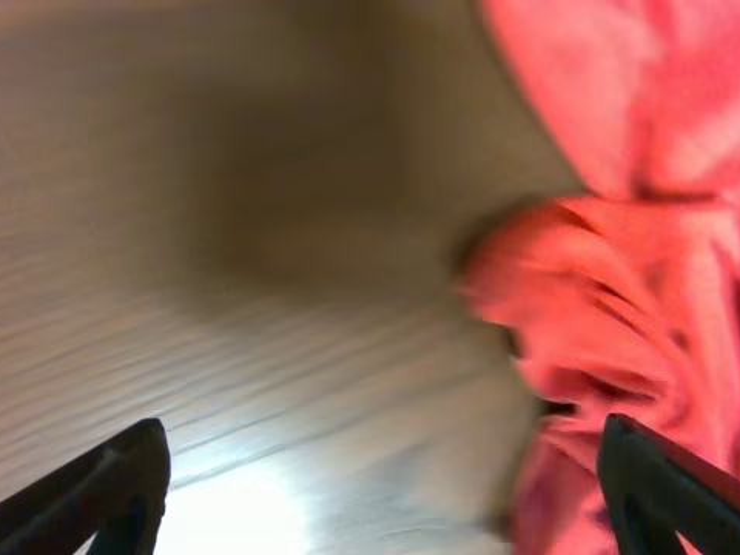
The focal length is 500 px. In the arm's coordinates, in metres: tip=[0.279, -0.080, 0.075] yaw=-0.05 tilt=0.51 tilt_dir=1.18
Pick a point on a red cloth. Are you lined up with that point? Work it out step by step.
Red cloth: pixel (680, 287)
Where the gripper would land: (335, 385)
Error right in the picture ≈ 0.137 m
Error up in the picture ≈ 0.036 m
Picture right, in the arm's axes = (cos(yaw), sin(yaw)) = (cos(-0.05), sin(-0.05)) = (0.999, -0.050)
Picture up, in the arm's axes = (-sin(yaw), cos(yaw)) = (0.050, 0.999)
Move = error right * picture right + error up * picture up = 0.137 * (0.999, -0.050) + 0.036 * (0.050, 0.999) = (0.139, 0.029) m
Target = tip + move = (0.279, -0.080) + (0.139, 0.029) = (0.418, -0.051) m
Length of the move = sqrt(0.139^2 + 0.029^2) = 0.142 m
Lined up (within 0.02 m)? 0.142 >= 0.02, so no
